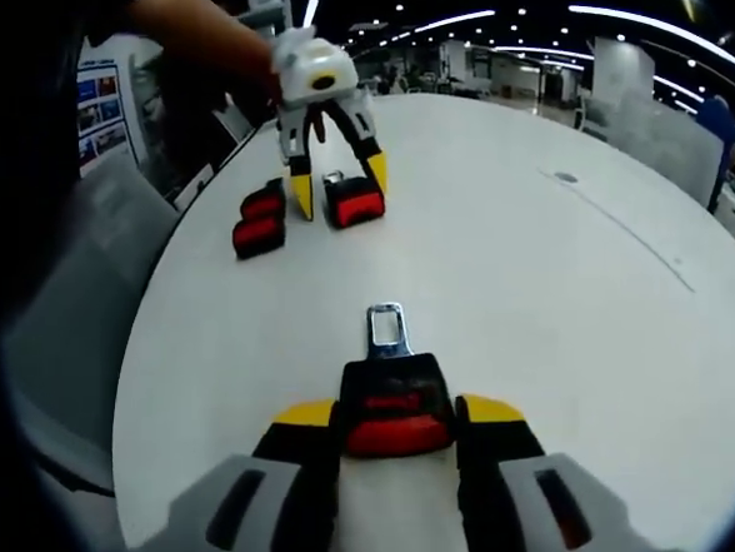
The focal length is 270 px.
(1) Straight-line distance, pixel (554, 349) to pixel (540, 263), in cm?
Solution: Around 8.2 cm
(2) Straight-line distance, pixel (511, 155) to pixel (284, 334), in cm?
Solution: Around 44.3 cm
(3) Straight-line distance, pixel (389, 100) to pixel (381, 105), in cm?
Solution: Around 20.2 cm
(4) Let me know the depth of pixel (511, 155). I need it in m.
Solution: Around 0.373 m
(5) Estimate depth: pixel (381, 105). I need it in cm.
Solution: Around 97.9 cm
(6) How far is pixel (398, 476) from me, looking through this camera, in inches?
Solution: Around 3.7 in
